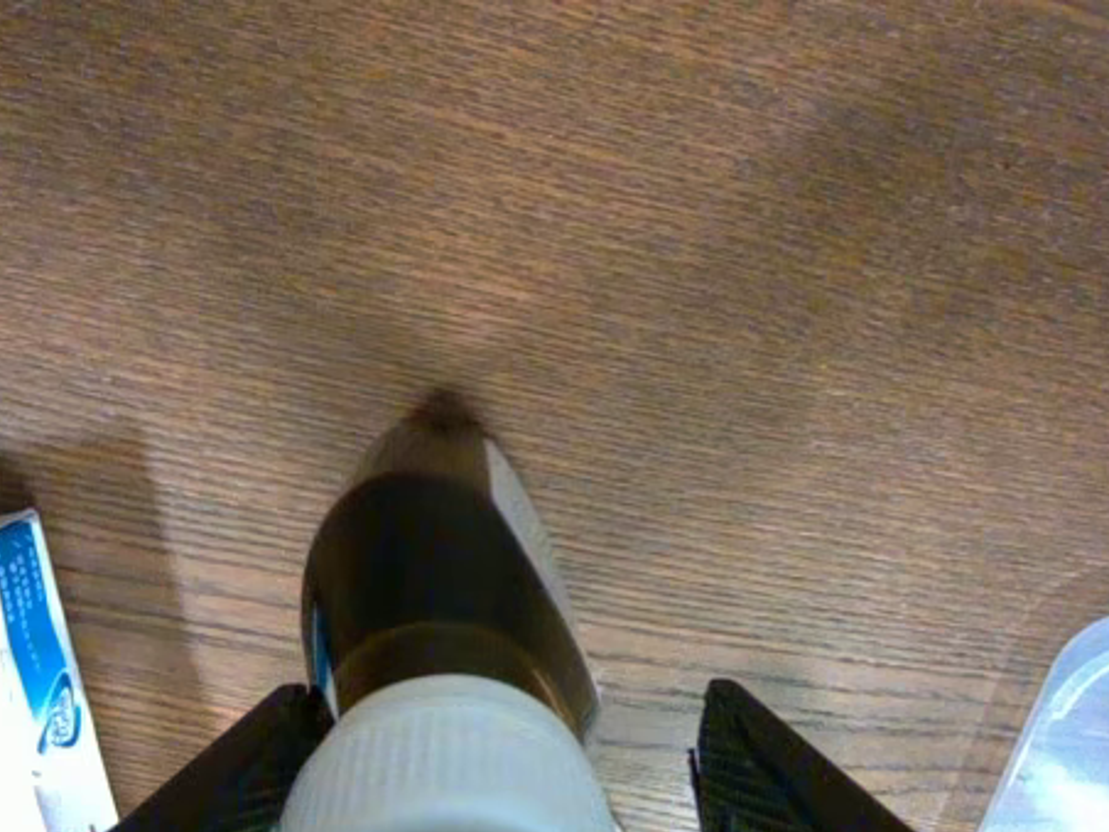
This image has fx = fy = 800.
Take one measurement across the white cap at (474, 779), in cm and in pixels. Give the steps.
Actual size: about 2.6 cm
Edges: (298, 779), (594, 779)
Apparent size = 594 - 298 = 296 px
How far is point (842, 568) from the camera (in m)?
0.172
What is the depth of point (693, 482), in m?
0.168
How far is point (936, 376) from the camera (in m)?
0.164
